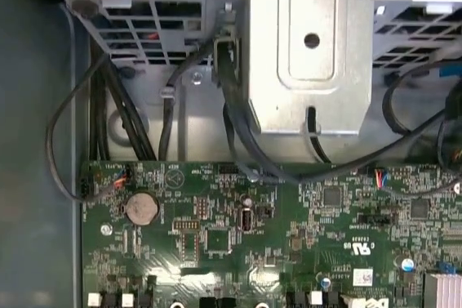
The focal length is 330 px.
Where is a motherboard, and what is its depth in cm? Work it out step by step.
Pixel: (341, 260)
Edge pixels: (82, 267), (456, 272)
Apparent size = sqrt((456 - 82)^2 + (272 - 267)^2) = 374 px
Physical size: about 24.3 cm
Depth = focal length * physical size / apparent size = 330 * 24.3 / 374 = 21.4 cm
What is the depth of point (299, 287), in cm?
21.2
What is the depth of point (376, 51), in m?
0.180
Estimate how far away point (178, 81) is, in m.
0.218
